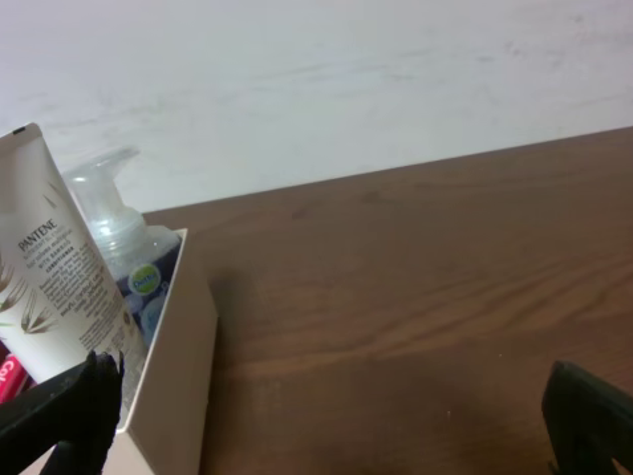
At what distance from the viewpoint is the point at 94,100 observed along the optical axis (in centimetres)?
53.7

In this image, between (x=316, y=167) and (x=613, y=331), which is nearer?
(x=613, y=331)

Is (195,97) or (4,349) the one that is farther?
(195,97)

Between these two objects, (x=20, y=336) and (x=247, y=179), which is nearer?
(x=20, y=336)

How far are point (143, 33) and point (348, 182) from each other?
1.011 ft

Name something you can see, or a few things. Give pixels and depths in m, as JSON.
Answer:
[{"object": "box wall", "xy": [175, 357], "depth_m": 0.267}, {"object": "white tube", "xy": [36, 251], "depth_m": 0.190}]

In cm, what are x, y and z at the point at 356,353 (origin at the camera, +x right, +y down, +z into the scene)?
(3.1, 8.9, 32.8)

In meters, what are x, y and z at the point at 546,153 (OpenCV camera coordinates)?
(0.317, -0.116, 0.581)

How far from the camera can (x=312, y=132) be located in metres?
0.573

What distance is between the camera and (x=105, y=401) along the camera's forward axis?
91mm

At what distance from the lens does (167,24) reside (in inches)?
19.59

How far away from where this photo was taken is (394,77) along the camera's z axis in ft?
1.788

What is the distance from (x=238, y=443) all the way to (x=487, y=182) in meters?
0.420

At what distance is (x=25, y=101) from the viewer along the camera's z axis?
0.534m

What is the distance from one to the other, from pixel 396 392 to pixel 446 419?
1.50 inches

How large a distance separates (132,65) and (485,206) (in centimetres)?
44.8

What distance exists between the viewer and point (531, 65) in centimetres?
55.5

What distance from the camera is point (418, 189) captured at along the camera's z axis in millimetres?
550
